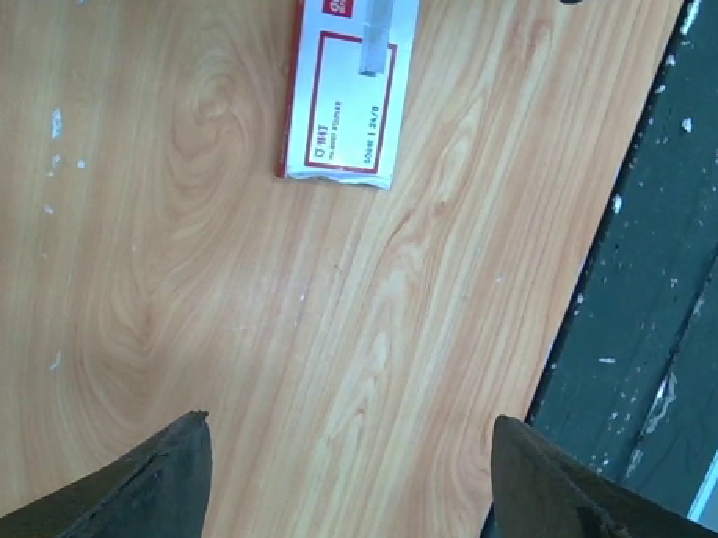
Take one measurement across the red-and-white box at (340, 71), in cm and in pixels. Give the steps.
Physical span ≈ 3.9 cm
Endpoints: (292, 66), (406, 78)
Span in the image = √((406 − 292)² + (78 − 66)²) = 115 px
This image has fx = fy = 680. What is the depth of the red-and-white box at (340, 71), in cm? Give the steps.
Depth = focal length × physical span / span in the image = 680 × 3.9 / 115 = 23.1 cm
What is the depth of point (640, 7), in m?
0.260
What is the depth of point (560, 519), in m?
0.100
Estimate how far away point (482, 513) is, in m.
0.322
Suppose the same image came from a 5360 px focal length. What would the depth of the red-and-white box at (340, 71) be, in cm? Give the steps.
Depth = focal length × physical span / span in the image = 5360 × 3.9 / 115 = 181.8 cm
